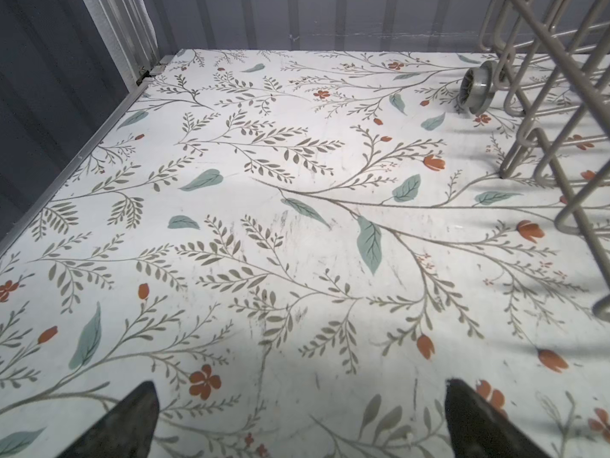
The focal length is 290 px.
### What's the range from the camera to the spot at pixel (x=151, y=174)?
Around 8.8 inches.

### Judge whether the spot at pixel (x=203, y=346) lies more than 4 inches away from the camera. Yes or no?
Yes.

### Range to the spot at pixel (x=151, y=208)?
Around 8.0 inches.

